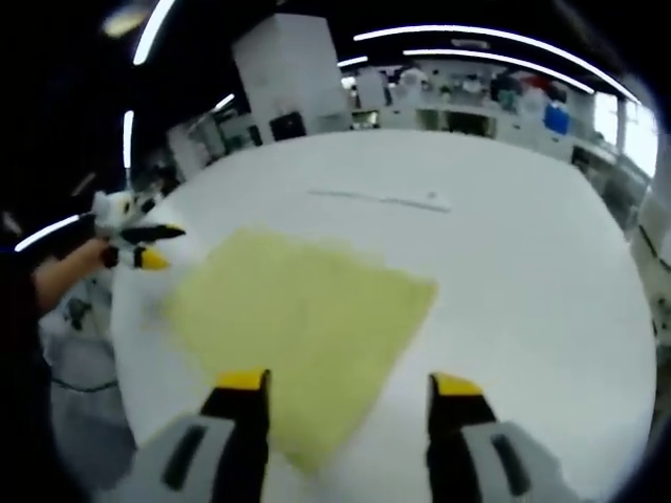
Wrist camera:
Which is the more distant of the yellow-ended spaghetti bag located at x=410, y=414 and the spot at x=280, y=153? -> no yellow-ended spaghetti bag visible
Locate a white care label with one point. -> white care label not visible
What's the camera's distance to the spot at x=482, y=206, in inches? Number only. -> 11.9
